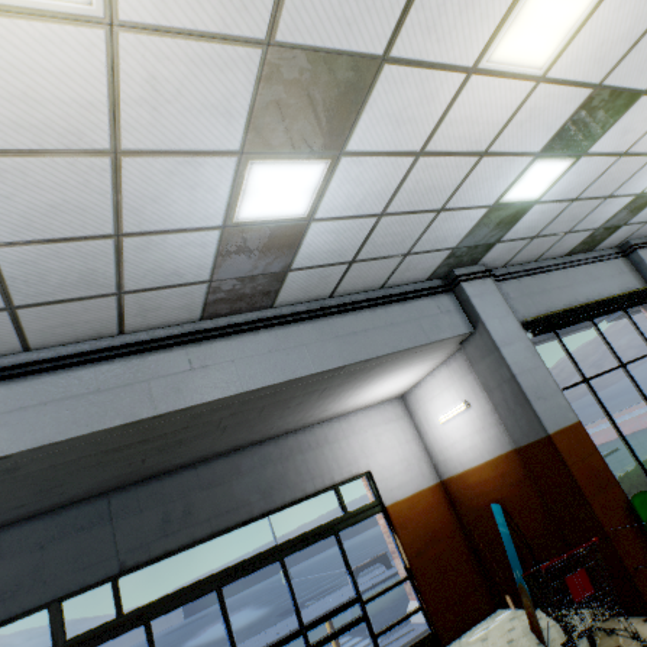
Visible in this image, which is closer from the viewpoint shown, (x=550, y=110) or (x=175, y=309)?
(x=550, y=110)

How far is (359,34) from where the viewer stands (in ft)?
9.74

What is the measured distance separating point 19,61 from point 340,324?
14.9 feet

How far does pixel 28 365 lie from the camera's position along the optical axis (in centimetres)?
483

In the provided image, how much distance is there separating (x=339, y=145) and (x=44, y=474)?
4723 mm

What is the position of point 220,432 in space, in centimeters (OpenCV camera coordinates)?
(-141, 149, 664)

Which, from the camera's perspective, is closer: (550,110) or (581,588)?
(550,110)

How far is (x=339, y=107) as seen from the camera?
3.48 meters

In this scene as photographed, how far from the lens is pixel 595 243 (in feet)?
29.3

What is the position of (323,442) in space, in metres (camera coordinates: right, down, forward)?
(0.02, 2.15, 8.67)

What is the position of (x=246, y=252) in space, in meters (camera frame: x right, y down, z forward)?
(-0.78, -0.74, 4.77)

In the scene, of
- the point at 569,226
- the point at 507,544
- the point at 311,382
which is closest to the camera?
the point at 311,382

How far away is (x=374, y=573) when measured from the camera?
63.4 feet

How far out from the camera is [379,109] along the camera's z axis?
3.64 meters

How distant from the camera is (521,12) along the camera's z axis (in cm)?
326

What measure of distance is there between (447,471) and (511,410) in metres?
2.52

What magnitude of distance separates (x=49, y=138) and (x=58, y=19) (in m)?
0.77

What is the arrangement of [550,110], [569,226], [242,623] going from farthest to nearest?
[242,623]
[569,226]
[550,110]

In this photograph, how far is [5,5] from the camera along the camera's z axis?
220 centimetres

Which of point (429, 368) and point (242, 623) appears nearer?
point (429, 368)

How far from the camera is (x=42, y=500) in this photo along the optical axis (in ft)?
20.5

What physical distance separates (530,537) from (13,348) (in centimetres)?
744

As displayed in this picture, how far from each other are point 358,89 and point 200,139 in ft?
4.03
